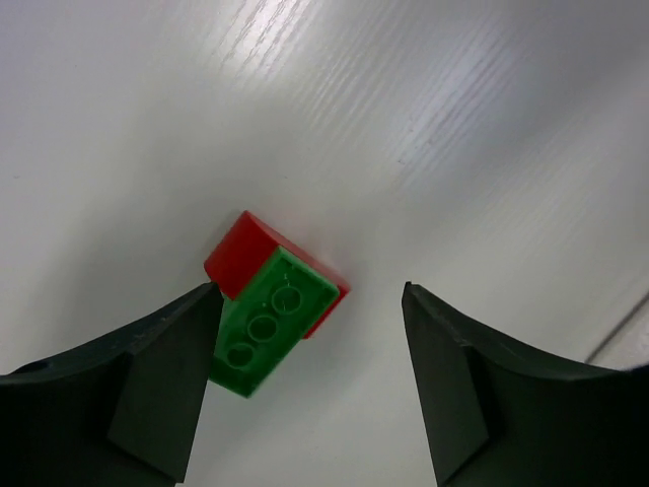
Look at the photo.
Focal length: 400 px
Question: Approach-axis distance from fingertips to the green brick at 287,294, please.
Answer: 0.3 in.

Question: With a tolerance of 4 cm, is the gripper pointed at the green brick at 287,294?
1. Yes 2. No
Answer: 1

